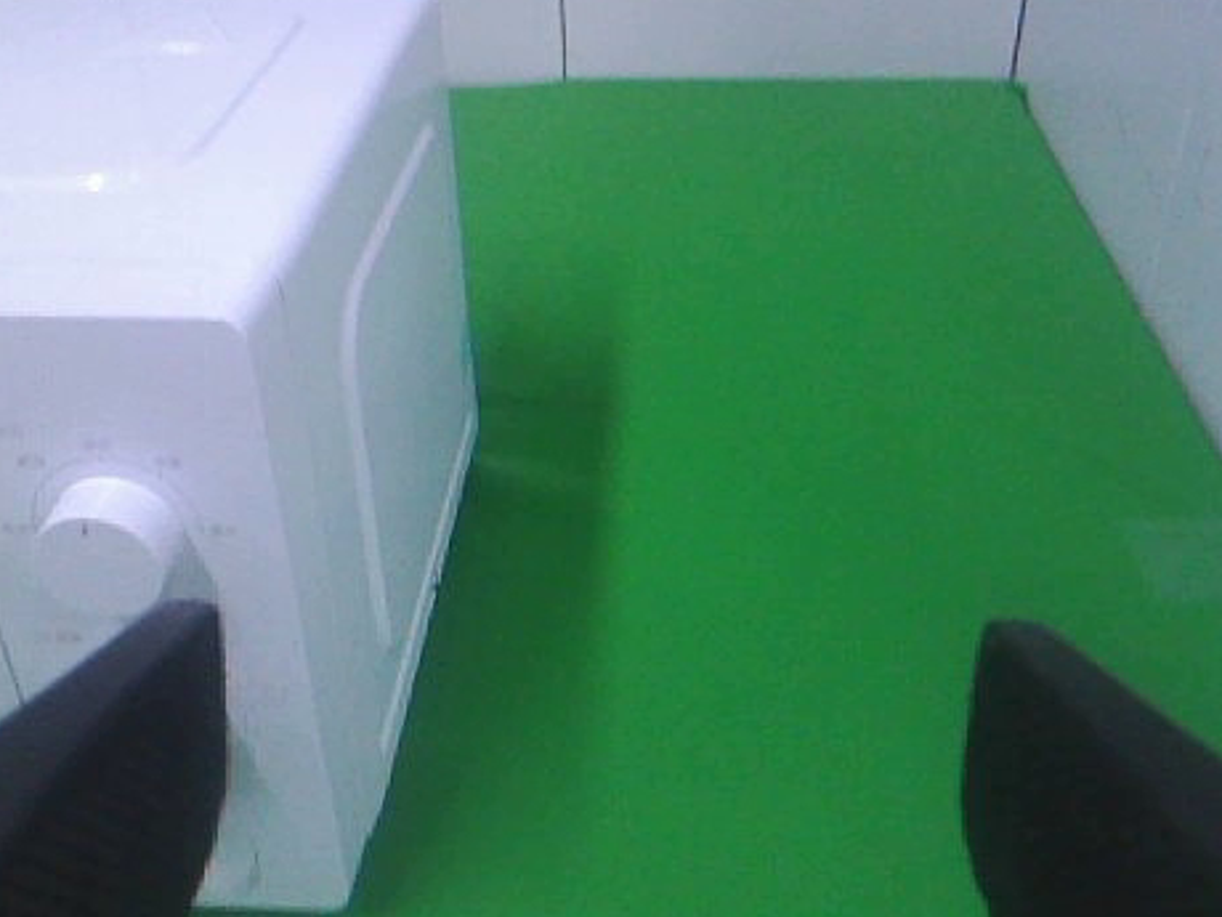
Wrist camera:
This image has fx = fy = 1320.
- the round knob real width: 35 millimeters
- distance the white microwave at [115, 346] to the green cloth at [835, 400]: 451 millimeters
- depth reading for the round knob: 356 millimeters
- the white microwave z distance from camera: 344 millimeters
